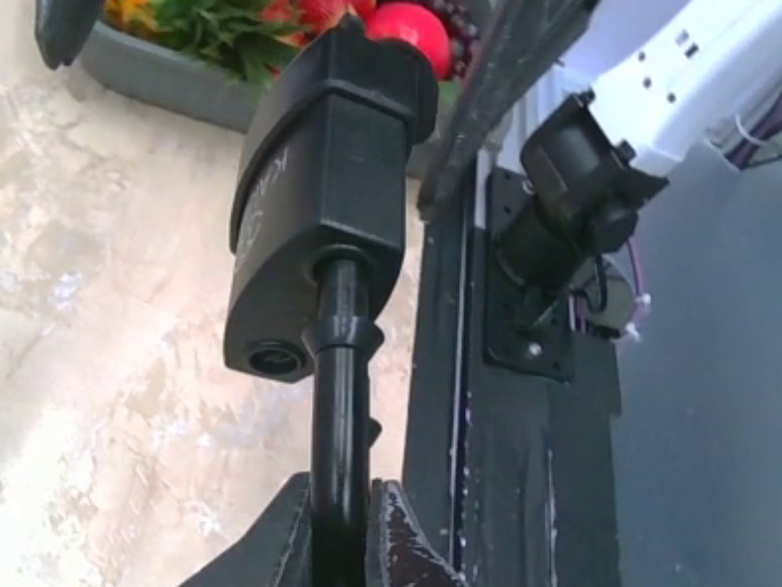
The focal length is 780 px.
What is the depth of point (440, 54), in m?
0.621
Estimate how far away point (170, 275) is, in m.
0.499
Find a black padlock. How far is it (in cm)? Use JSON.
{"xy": [339, 126], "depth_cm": 14.2}
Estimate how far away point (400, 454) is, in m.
0.495
